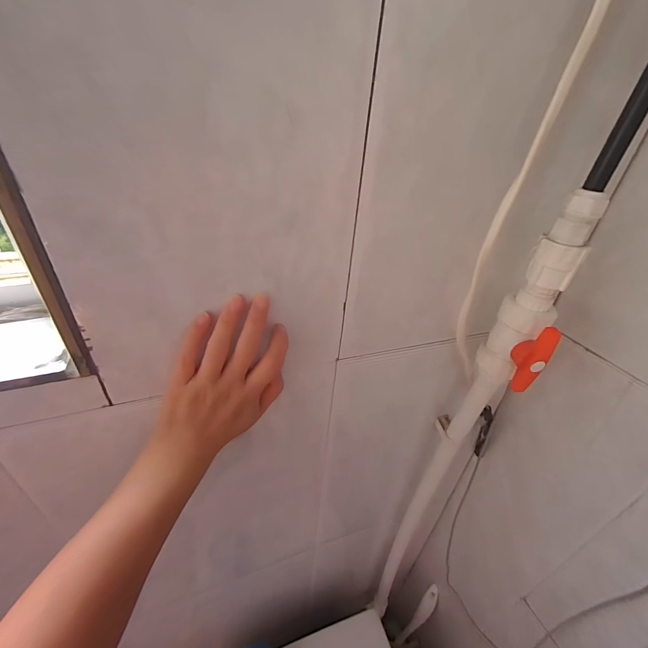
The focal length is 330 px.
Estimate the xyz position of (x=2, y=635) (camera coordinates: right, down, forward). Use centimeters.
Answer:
(-20.8, 20.1, 21.1)

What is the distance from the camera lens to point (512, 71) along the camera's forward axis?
0.792 feet

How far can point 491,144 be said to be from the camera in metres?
0.266

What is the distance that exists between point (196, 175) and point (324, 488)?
0.434m

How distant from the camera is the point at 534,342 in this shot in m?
0.323

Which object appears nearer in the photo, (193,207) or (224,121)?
(224,121)

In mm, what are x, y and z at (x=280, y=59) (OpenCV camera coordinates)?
(-26, -156, 192)

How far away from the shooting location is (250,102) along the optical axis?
0.646ft

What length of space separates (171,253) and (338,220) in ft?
0.420

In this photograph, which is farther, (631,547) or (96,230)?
(631,547)

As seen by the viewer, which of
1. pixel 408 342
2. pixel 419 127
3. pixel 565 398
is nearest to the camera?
pixel 419 127

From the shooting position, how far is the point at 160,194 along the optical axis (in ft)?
0.687

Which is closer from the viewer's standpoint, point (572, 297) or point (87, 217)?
point (87, 217)

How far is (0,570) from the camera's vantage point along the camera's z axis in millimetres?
489

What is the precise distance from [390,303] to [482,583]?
63.6 centimetres

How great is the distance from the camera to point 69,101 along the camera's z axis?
0.167 metres

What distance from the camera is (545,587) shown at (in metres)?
0.509

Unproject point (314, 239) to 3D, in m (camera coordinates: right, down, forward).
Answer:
(-0.008, -0.068, 0.261)

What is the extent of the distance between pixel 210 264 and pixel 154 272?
0.129 feet

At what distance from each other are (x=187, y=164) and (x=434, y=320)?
278mm

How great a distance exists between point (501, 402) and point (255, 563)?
21.19 inches

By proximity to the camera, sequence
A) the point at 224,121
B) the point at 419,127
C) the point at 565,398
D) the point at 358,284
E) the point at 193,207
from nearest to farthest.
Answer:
the point at 224,121, the point at 193,207, the point at 419,127, the point at 358,284, the point at 565,398

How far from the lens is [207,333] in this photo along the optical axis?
26.3cm
